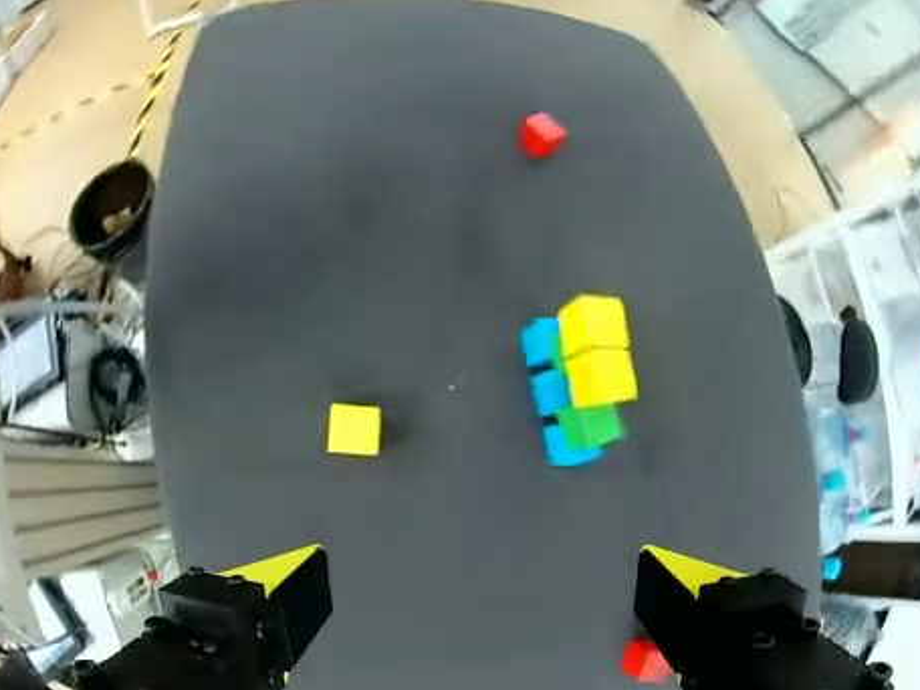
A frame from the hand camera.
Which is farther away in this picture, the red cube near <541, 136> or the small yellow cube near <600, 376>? I think the red cube.
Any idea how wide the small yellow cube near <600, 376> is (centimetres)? I'd estimate 4.1 centimetres.
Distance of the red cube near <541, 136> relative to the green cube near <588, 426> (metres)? Looks like 0.273 metres.
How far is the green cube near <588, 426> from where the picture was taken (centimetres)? Its depth is about 27.0 centimetres.
